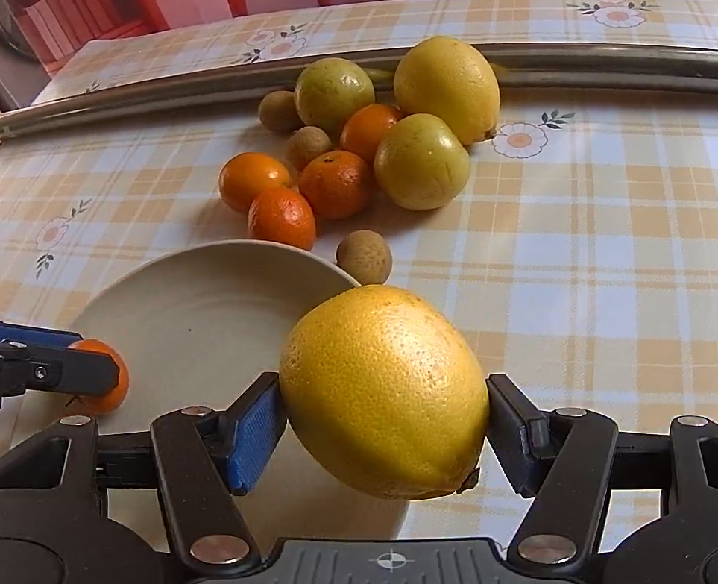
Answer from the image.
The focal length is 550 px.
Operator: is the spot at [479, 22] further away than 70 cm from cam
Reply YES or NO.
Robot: NO
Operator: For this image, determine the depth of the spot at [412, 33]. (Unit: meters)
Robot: 0.388
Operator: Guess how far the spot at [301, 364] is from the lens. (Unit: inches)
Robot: 4.9
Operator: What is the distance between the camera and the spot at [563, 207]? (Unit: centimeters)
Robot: 26.0
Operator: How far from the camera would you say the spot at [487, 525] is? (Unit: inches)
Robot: 7.4
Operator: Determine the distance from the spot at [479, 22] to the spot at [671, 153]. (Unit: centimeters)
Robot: 19.0
